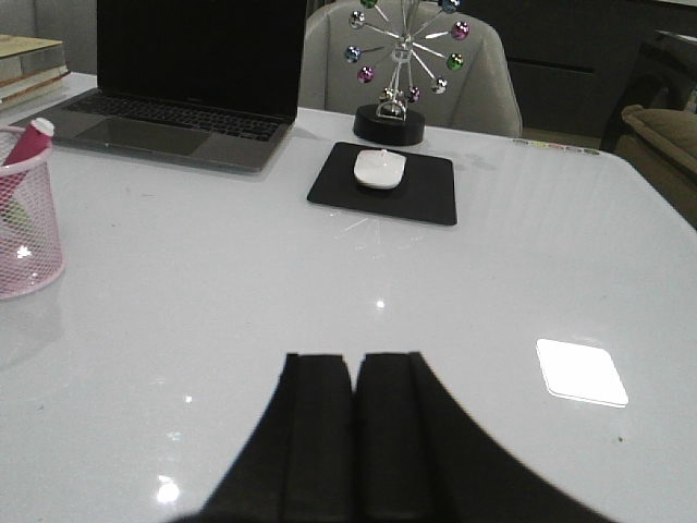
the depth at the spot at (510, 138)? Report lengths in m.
about 0.869 metres

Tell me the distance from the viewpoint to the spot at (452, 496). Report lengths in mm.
about 71 millimetres

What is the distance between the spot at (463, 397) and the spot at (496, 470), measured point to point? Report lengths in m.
about 0.292 metres

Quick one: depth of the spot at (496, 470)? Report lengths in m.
about 0.076 metres

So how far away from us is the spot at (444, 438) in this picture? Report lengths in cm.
about 8.4 centimetres

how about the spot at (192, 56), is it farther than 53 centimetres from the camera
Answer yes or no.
yes

